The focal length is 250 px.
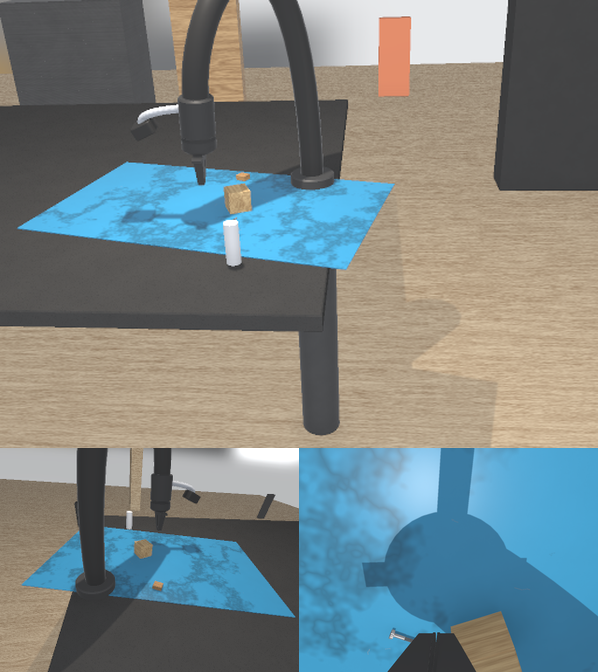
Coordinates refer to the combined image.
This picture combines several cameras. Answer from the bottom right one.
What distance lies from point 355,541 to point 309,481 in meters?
0.043

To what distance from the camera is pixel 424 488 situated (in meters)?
0.157

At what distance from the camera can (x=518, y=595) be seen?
0.191 m

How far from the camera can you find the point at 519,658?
0.217 m

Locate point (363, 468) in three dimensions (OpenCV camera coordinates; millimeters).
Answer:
(-50, -54, 151)

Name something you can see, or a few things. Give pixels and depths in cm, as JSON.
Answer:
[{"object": "bolt", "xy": [399, 636], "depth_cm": 19.7}, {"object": "cube", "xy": [488, 644], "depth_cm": 16.9}]

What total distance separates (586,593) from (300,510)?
210 mm

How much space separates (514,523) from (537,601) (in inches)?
2.64

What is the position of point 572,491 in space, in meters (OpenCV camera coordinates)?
(0.080, -0.044, 0.160)

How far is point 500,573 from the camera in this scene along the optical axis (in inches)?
7.18

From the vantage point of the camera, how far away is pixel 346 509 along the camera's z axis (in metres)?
0.161

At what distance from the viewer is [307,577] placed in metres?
0.179

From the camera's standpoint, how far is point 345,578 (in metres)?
0.180

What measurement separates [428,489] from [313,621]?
5.21 inches

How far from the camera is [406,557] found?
0.175 metres

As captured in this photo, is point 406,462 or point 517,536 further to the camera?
point 517,536
